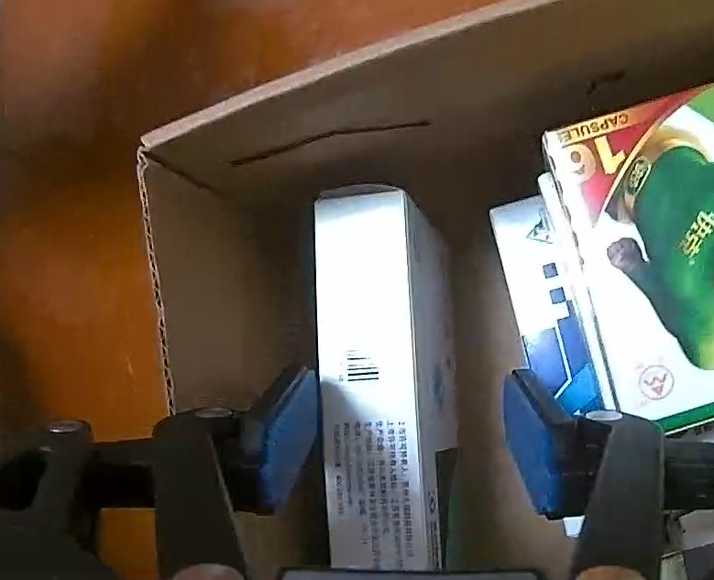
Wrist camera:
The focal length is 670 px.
From this vantage point, how far off is pixel x=181, y=189 (mm)? Digits only. 159
Report the depth value at pixel x=446, y=122. Answer in mm. Digits only. 161
Between pixel x=529, y=249 and pixel x=357, y=517, which is further from where the shot was taken? pixel x=529, y=249
If you stretched a string from pixel x=446, y=122 straight to pixel x=529, y=249, how long would it be (mm)? Digits only. 48
What's the camera depth reading for pixel x=632, y=130 (mm)? Digits only. 140
Camera-to-pixel x=421, y=250 range (mm)? Digits only. 185
Tell me how far into the scene pixel x=357, y=202 sits, measured from the camera. Answer in mm. Digits only. 176
